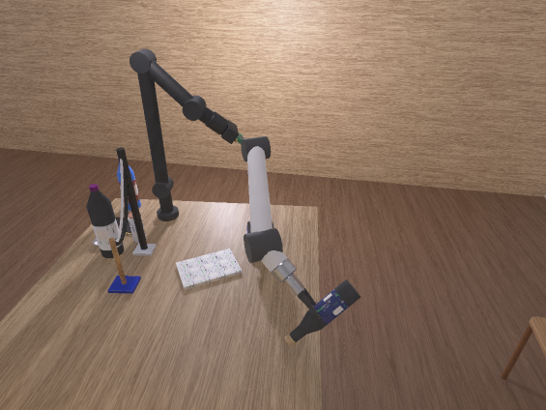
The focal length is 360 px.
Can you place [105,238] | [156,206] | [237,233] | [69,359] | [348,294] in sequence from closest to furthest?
1. [348,294]
2. [69,359]
3. [105,238]
4. [237,233]
5. [156,206]

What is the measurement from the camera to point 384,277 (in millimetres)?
2680

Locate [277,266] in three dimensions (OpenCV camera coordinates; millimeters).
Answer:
(13, 165, 973)

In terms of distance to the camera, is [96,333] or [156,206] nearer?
[96,333]

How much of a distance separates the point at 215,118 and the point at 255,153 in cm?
29.9

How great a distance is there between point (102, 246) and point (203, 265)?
1.361 feet

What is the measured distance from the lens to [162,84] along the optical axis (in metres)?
1.393

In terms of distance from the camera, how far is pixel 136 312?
1.235m

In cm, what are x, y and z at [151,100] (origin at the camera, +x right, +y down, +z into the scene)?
(-48.1, -41.4, 145.3)

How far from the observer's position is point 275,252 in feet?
3.215

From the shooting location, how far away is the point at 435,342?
217.6 centimetres

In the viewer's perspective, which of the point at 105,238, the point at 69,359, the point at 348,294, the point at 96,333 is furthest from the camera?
the point at 105,238

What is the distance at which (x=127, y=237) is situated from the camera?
1613 mm

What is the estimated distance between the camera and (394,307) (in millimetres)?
2418

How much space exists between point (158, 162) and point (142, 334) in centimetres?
73.8

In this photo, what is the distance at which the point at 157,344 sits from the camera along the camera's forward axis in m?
1.122

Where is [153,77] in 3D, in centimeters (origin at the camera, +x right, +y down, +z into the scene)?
(-45.4, -48.1, 139.3)

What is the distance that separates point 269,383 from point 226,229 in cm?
78.3

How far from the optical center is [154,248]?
60.15 inches

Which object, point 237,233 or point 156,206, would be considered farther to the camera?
point 156,206

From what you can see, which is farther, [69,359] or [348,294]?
[69,359]

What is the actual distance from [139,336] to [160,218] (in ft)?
2.206

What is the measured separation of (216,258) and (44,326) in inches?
24.22
